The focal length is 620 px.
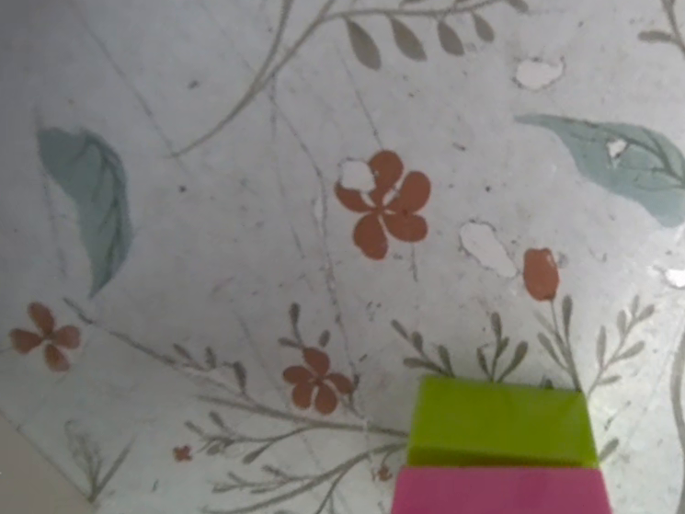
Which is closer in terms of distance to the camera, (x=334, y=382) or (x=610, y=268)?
(x=610, y=268)

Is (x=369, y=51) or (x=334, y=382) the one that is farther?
(x=334, y=382)

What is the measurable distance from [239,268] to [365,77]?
0.123 ft

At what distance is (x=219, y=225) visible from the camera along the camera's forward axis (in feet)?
0.36

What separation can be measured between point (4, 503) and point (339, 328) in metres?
0.07

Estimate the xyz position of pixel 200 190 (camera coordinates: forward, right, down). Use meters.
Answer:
(0.109, -0.021, -0.010)

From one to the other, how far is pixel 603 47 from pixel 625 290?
0.04 metres

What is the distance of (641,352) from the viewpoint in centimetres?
10.0

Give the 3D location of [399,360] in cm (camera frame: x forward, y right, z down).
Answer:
(11.2, 1.0, 1.7)

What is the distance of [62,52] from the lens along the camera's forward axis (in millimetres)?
106

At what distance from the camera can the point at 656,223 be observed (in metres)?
0.09

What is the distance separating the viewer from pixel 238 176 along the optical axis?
10.6 cm

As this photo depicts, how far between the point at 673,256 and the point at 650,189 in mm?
12

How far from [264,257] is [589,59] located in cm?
6.1

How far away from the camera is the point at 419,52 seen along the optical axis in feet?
0.30

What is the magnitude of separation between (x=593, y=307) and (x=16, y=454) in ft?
0.36

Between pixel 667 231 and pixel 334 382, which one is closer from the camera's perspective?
pixel 667 231

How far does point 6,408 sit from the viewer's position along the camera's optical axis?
136 millimetres

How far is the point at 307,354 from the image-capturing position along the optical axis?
4.55 inches

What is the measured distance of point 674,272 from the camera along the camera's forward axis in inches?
3.67

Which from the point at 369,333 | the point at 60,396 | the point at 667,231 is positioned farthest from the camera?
the point at 60,396

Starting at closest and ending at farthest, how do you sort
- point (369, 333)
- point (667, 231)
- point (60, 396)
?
point (667, 231)
point (369, 333)
point (60, 396)

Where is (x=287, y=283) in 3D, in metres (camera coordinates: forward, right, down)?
(0.111, -0.008, 0.004)
